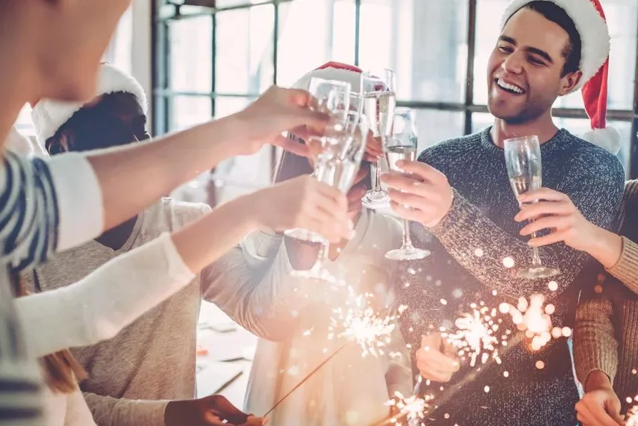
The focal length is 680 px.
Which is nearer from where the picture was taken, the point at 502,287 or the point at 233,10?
the point at 502,287

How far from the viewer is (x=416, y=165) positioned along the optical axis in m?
1.13

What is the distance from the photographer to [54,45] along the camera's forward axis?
585 mm

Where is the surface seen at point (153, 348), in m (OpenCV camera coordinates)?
(-0.33, 0.27, 1.41)

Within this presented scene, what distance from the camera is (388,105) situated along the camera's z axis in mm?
1112

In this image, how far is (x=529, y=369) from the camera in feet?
4.66

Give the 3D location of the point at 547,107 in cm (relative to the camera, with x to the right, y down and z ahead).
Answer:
(51, -23, 147)

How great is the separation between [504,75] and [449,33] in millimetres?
1540

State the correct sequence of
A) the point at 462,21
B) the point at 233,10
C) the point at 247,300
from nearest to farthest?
the point at 247,300 → the point at 462,21 → the point at 233,10

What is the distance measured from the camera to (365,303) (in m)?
1.60

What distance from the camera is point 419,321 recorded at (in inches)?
59.0

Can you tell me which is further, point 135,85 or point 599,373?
point 135,85

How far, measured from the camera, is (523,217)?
3.59 feet

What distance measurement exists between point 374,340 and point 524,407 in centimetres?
37

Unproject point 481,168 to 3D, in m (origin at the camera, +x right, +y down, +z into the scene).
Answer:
(0.37, -0.10, 1.51)

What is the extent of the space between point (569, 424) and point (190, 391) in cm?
82

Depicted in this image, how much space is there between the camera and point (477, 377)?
145 cm

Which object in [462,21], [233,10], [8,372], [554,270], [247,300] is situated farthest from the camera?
[233,10]

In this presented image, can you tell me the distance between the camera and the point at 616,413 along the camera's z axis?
48.7 inches

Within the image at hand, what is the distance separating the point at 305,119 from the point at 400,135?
0.27 meters

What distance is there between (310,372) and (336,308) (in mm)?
160

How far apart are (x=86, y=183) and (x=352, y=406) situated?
0.99 m

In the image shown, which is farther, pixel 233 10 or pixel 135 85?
pixel 233 10
